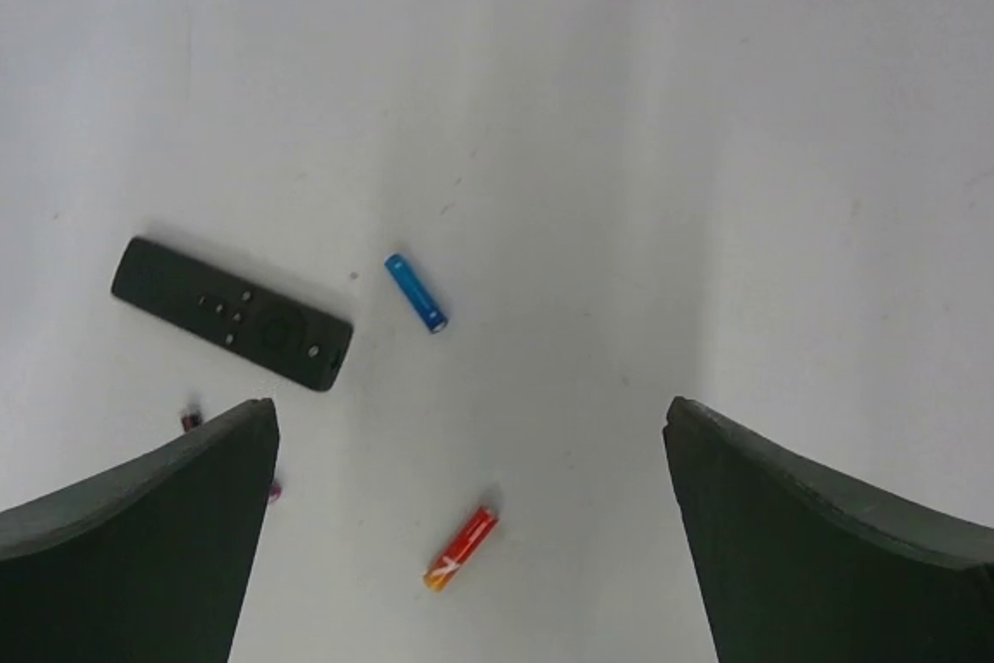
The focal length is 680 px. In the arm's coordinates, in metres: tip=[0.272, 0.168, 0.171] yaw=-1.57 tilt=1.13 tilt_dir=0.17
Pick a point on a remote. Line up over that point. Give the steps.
Remote: at (269, 329)
Spot straight below the gripper: (596, 447)
Gap right in the picture ≈ -0.157 m
Gap up in the picture ≈ 0.061 m
Picture right, in the arm's axes = (cos(yaw), sin(yaw)) = (cos(-1.57), sin(-1.57)) = (0.001, -1.000)
Picture up, in the arm's axes = (-sin(yaw), cos(yaw)) = (1.000, 0.001)
Move = gap right · picture right + gap up · picture up = -0.157 · (0.001, -1.000) + 0.061 · (1.000, 0.001) = (0.061, 0.157) m
New position = tip + move = (0.272, 0.168) + (0.061, 0.157) = (0.333, 0.325) m
Distance to move = √(0.061² + 0.157²) = 0.168 m
Lined up to begin with (within 0.02 m)? 0.168 ≥ 0.02, so no
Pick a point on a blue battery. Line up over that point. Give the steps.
Blue battery: at (395, 264)
Spot straight below the gripper: (596, 447)
Gap right in the picture ≈ -0.090 m
Gap up in the picture ≈ 0.089 m
Picture right, in the arm's axes = (cos(yaw), sin(yaw)) = (cos(-1.57), sin(-1.57)) = (0.001, -1.000)
Picture up, in the arm's axes = (-sin(yaw), cos(yaw)) = (1.000, 0.001)
Move = gap right · picture right + gap up · picture up = -0.090 · (0.001, -1.000) + 0.089 · (1.000, 0.001) = (0.089, 0.090) m
New position = tip + move = (0.272, 0.168) + (0.089, 0.090) = (0.361, 0.258) m
Distance to move = √(0.089² + 0.090²) = 0.127 m
Lined up to begin with (within 0.02 m)? 0.127 ≥ 0.02, so no
